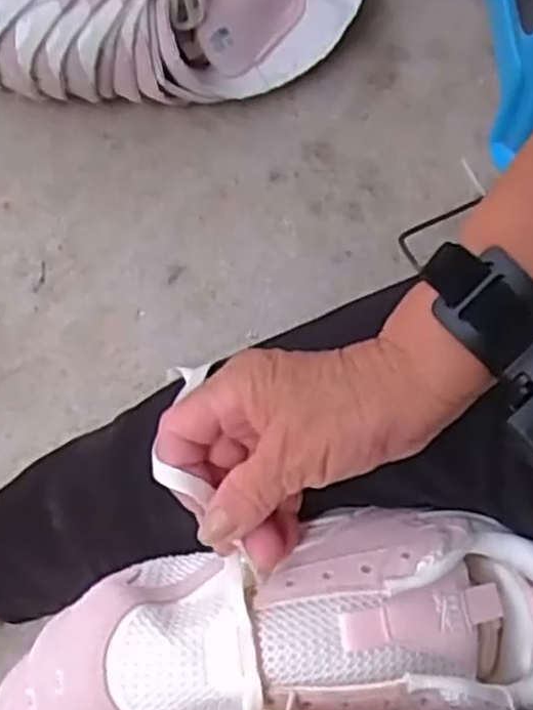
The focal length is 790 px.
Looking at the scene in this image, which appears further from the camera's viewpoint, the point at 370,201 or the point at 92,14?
the point at 370,201

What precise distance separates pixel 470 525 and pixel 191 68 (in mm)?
593

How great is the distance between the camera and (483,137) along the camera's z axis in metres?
0.853

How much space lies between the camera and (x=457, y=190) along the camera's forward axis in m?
0.806

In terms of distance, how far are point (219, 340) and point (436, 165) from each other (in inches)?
11.67

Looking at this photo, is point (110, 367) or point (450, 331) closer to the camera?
point (450, 331)

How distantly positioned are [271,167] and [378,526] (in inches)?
21.58

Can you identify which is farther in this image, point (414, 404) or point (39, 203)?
point (39, 203)

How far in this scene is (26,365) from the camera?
0.795 m

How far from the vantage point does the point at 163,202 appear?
2.679 ft

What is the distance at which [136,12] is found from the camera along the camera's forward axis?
0.726 meters

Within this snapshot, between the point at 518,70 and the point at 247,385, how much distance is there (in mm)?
545

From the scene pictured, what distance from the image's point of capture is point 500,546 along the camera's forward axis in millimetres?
369

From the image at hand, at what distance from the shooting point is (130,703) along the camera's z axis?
33.7 centimetres

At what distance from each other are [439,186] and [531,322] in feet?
1.780

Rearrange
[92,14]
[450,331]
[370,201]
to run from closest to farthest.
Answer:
[450,331]
[92,14]
[370,201]

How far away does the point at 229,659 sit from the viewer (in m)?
0.335

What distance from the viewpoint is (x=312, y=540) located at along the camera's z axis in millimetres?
367

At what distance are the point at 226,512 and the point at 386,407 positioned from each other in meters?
0.081

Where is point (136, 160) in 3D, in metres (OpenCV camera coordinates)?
(-0.134, -0.206, 0.839)

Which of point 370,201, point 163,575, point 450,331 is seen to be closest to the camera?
point 450,331

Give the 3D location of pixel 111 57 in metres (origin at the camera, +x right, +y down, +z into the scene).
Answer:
(-0.145, -0.281, 0.750)

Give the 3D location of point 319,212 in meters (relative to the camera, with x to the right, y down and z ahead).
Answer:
(0.056, -0.148, 0.811)
